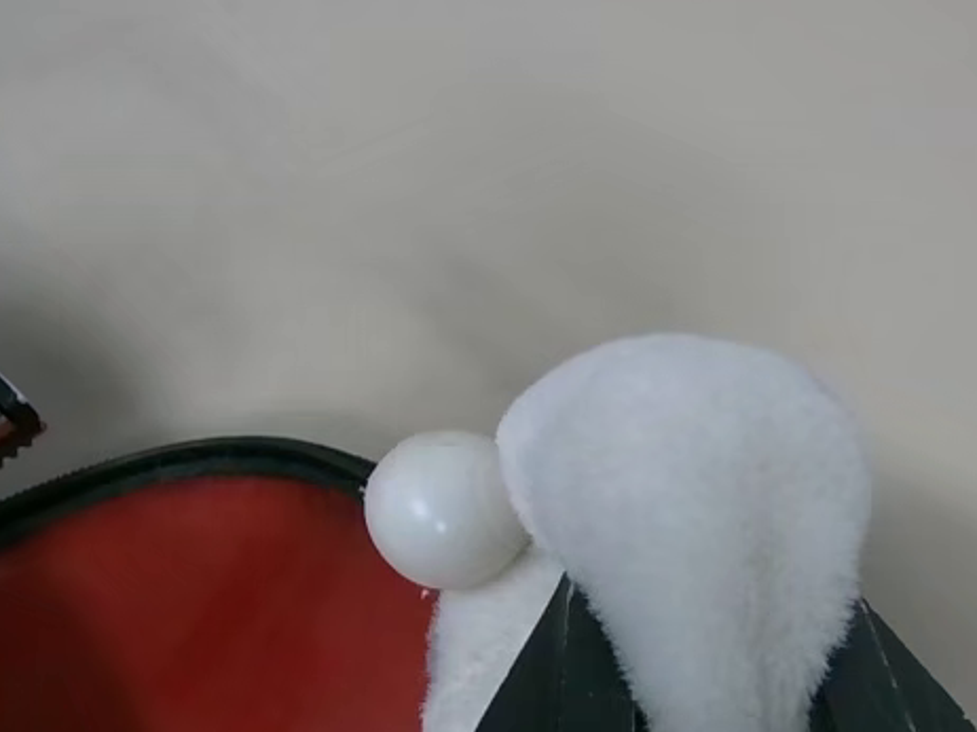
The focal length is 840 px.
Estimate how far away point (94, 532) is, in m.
0.155
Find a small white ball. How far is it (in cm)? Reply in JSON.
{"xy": [443, 523], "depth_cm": 9.5}
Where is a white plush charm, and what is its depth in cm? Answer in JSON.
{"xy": [681, 470], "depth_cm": 7.1}
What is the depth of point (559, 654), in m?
0.071
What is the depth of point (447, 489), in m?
0.095
